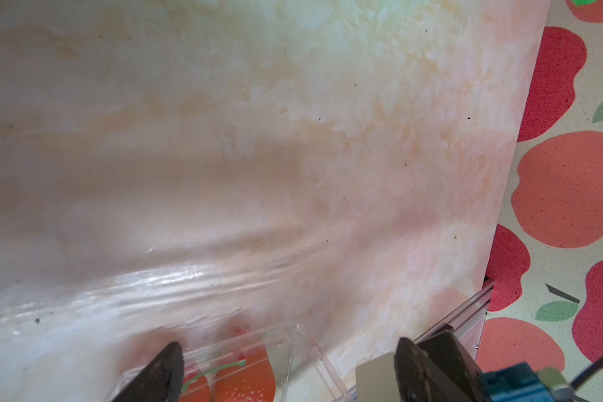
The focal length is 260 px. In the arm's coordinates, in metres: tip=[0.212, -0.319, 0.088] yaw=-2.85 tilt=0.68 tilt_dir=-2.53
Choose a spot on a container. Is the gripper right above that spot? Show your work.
Container: at (309, 387)
Where the gripper would land: (208, 269)
Gap right in the image ≈ 0.082 m
Gap up in the image ≈ -0.138 m
Image right, in the arm's axes = (cos(yaw), sin(yaw)) = (cos(-2.85), sin(-2.85)) = (-0.958, -0.287)
Image up, in the arm's axes = (-sin(yaw), cos(yaw)) = (0.287, -0.958)
Move = gap right × image right + gap up × image up = 0.082 × (-0.958, -0.287) + (-0.138) × (0.287, -0.958) = (-0.118, 0.109) m
Goal = tip + move = (0.212, -0.319) + (-0.118, 0.109) = (0.094, -0.210) m
Length of the move = √((-0.118)² + 0.109²) = 0.161 m
Lined up (within 0.02 m)? 0.161 ≥ 0.02, so no
